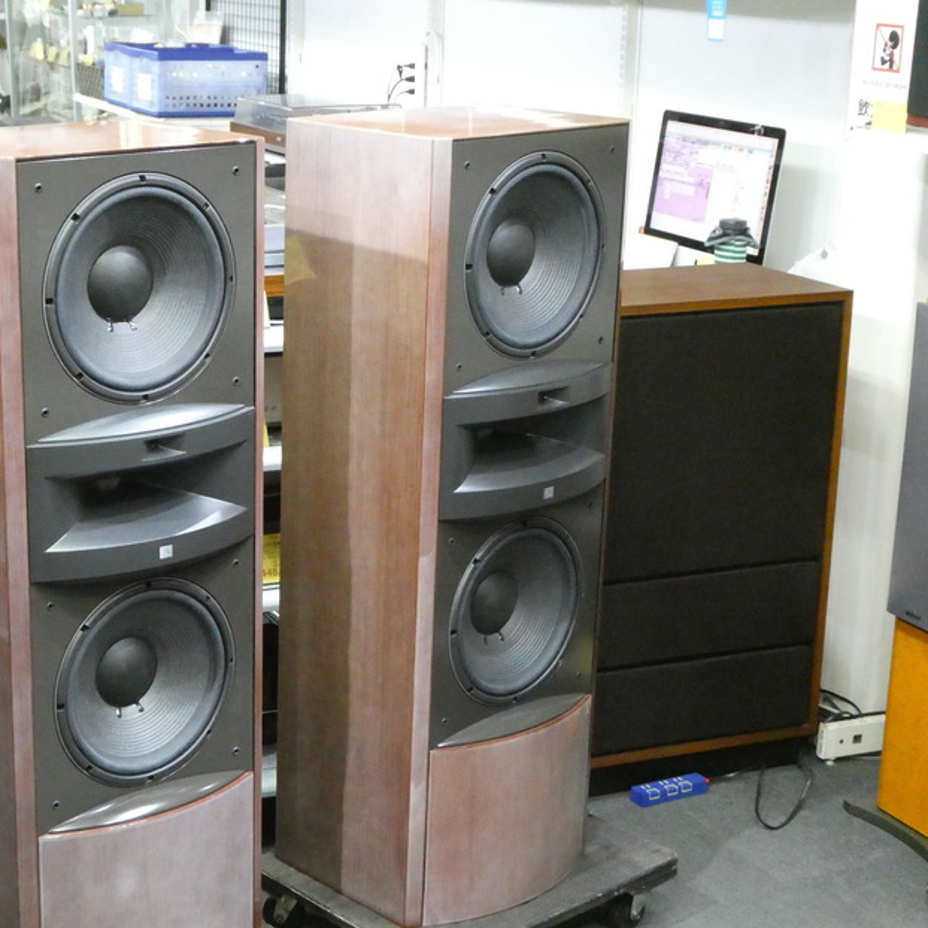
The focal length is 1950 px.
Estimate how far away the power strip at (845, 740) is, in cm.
407.7
